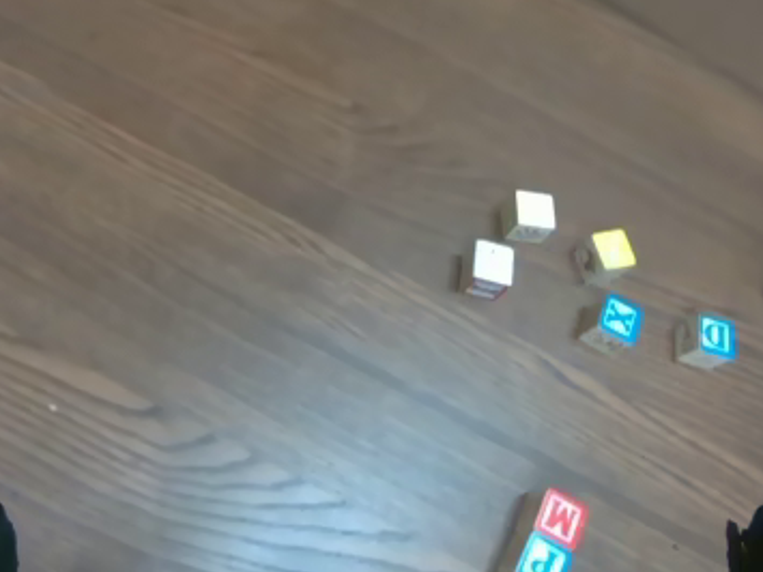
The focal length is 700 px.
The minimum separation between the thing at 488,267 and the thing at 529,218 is 2.4cm.
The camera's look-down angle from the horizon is 63 deg.
